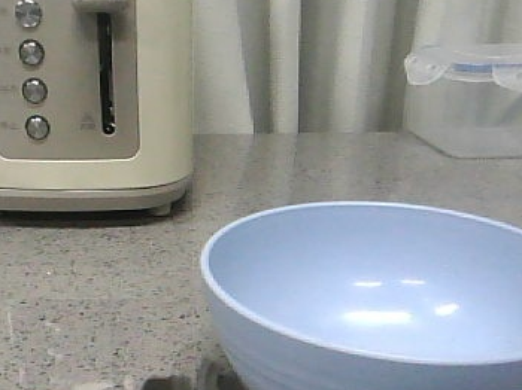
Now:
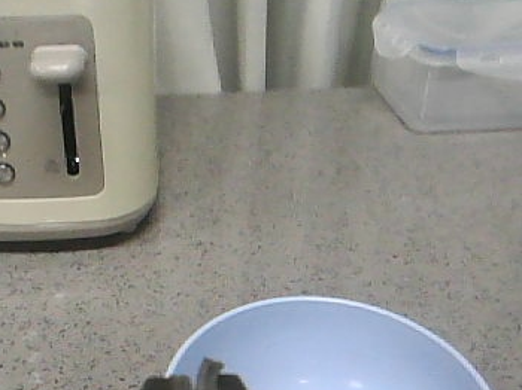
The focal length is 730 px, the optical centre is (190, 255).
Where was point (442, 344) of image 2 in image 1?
[514, 233]
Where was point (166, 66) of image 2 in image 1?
[200, 105]
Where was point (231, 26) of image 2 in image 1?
[265, 69]
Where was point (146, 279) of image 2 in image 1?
[180, 245]
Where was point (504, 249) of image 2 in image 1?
out of view
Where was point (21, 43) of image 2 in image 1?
out of view
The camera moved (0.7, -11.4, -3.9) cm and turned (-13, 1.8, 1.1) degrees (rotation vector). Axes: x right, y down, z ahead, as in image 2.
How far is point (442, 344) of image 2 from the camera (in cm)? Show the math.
Same point in image 1: (514, 233)
Lens distortion: small
Without the rotation = (514, 233) rotated by (13, -1.8, -1.1) degrees = (495, 58)
Parallax in y = 58 - 344 = -286 px
Pixels from centre = 58 - 255 = -197 px
Depth = (focal length · move down - pixels from centre · move ahead) / parallax = (730 · (-11.4) - (-197) · (-3.9)) / (-286) = (-8322 - 768.3) / (-286) = -9090.3 / (-286) = 31.8 cm
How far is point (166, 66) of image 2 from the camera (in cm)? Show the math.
Same point in image 1: (200, 105)
Lens distortion: small
Without the rotation = (200, 105) rotated by (13, -1.8, -1.1) degrees = (172, -79)
Parallax in y = -79 - 66 = -145 px
Pixels from centre = -79 - 255 = -334 px
Depth = (focal length · move down - pixels from centre · move ahead) / parallax = (730 · (-11.4) - (-334) · (-3.9)) / (-145) = (-8322 - 1302.6) / (-145) = -9624.6 / (-145) = 66.4 cm
